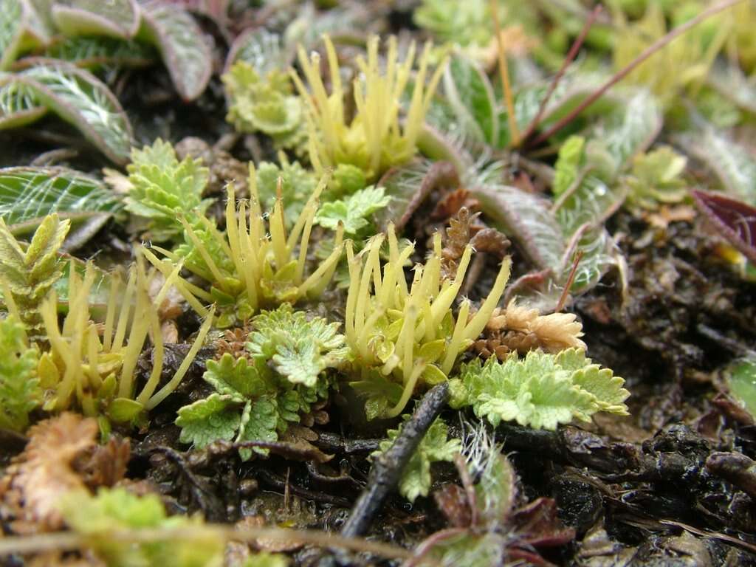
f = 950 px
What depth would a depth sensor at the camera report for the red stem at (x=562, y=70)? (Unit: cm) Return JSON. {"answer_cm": 11.4}
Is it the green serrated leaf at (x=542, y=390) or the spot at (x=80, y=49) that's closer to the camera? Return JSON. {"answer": "green serrated leaf at (x=542, y=390)"}
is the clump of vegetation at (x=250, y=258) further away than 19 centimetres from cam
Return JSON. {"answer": false}
